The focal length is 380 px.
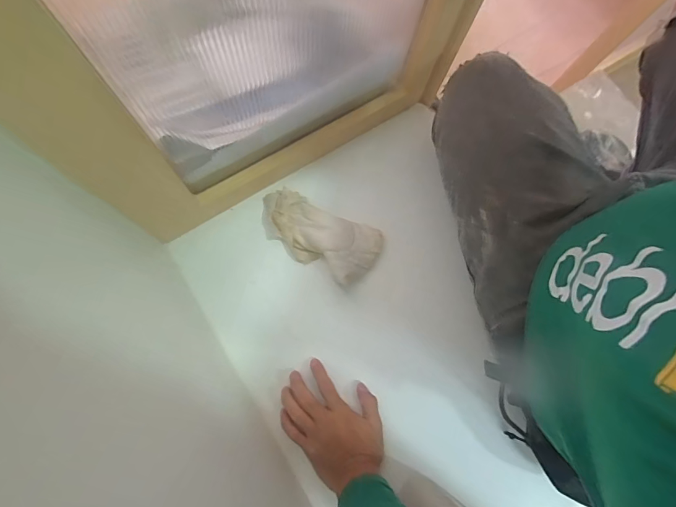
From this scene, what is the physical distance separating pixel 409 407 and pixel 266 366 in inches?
8.67

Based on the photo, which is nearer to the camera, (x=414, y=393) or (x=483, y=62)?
(x=483, y=62)

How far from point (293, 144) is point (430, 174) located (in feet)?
0.745

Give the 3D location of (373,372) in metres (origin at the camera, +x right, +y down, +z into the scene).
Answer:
(0.053, 0.180, 0.579)

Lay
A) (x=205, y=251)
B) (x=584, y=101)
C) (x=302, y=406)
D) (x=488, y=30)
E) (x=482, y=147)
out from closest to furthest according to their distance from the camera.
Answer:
(x=482, y=147), (x=302, y=406), (x=205, y=251), (x=584, y=101), (x=488, y=30)

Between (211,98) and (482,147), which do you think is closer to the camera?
(482,147)

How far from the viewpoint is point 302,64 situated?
58.3 centimetres

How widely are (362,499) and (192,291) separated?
346 mm

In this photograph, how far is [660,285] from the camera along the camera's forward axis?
0.203 m

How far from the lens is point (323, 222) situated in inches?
22.77

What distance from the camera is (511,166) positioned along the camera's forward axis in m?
0.464

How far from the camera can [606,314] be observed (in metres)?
0.224

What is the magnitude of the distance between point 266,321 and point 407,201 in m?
0.299

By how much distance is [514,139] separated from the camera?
46.4 centimetres

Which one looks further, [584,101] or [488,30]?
[488,30]

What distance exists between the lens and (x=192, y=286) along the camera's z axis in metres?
0.556

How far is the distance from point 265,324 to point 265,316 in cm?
1.3

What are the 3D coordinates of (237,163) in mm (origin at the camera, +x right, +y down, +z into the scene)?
(-145, -129, 551)

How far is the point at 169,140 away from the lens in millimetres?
426

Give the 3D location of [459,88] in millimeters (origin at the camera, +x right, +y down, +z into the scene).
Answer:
(160, -217, 505)

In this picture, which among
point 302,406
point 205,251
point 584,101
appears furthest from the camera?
point 584,101

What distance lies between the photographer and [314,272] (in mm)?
622

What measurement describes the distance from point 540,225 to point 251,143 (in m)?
0.393
